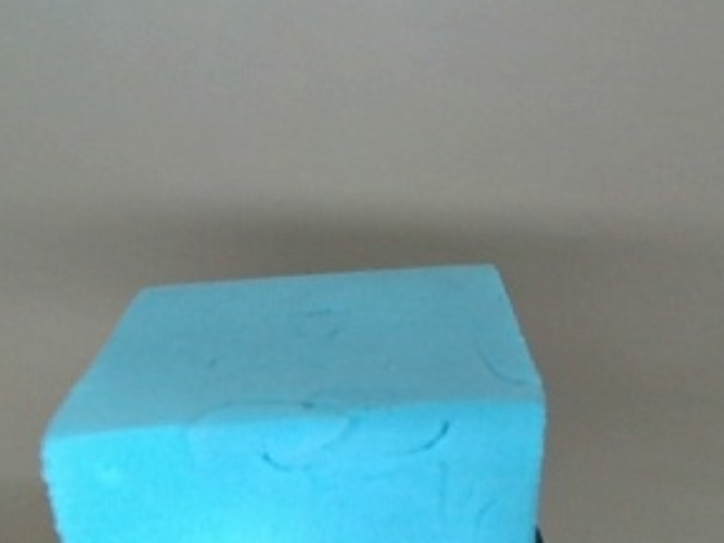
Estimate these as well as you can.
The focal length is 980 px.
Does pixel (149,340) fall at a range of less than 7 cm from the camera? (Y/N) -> N
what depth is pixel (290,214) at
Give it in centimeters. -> 36.5 cm
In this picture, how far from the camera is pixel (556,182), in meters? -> 0.365 m
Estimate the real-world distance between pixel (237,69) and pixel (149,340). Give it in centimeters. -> 21.8 cm
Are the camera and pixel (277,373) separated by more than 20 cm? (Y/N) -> N
